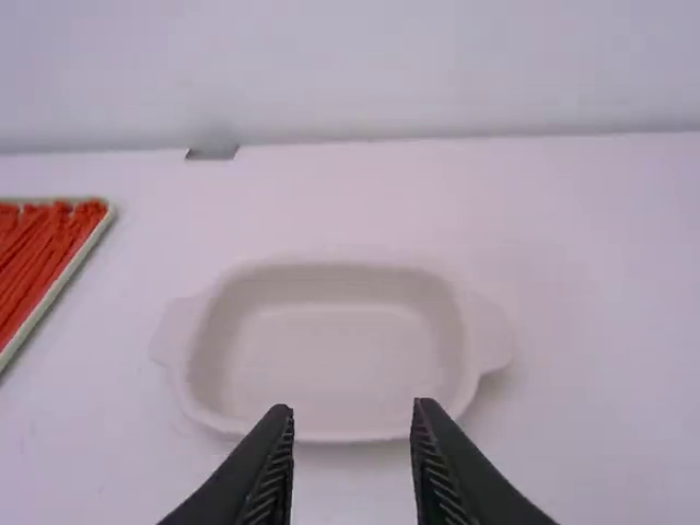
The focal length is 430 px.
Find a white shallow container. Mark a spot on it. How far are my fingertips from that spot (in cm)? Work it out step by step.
Where the fingertips would meet: at (354, 424), depth ~ 9.5 cm
White shallow container: at (339, 339), depth ~ 33.4 cm
Forward = object depth - fingertip depth = 33.4 - 9.5 = 23.9 cm
Right of the fingertips ~ -1.0 cm
Down from the fingertips ~ 2.1 cm
Total distance = sqrt(forward**2 + right**2 + down**2) = sqrt(23.9**2 + (-1.0)**2 + 2.1**2) = 24.0 cm
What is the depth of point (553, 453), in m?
0.265
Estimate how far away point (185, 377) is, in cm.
27.3
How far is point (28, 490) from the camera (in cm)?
26.9
